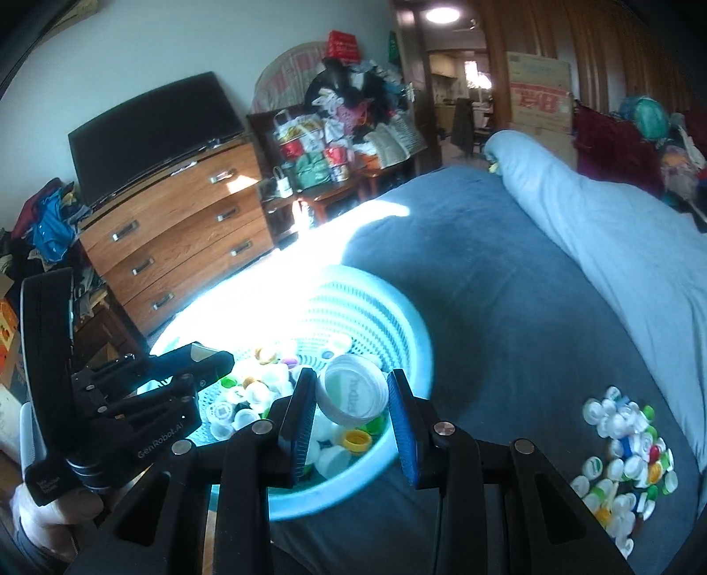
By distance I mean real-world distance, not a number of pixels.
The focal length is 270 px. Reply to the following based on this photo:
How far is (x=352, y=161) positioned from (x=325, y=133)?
239mm

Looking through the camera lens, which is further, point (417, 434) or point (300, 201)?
point (300, 201)

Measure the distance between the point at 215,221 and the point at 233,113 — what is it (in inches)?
25.94

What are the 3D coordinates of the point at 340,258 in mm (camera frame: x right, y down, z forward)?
(-20, -99, 612)

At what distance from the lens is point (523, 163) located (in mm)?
738

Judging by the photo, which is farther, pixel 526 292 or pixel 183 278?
pixel 183 278

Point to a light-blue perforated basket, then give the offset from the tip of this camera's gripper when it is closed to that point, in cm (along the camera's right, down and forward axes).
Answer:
(422,341), offset (7.0, 0.0, 13.1)

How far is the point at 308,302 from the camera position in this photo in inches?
15.86

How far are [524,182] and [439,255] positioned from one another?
513 mm

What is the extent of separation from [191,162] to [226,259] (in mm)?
473

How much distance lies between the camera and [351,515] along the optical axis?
0.233 meters

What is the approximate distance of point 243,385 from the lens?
34.5cm

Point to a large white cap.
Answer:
[354, 392]

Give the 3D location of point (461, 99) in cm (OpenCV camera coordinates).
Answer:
(146.0, -264.8, 261.1)

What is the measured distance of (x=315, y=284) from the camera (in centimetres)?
38.6

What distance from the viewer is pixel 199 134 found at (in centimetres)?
98.4

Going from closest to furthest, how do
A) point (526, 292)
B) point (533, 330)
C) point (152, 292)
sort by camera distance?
1. point (533, 330)
2. point (526, 292)
3. point (152, 292)

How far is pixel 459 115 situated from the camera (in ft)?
9.159

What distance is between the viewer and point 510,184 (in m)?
0.801
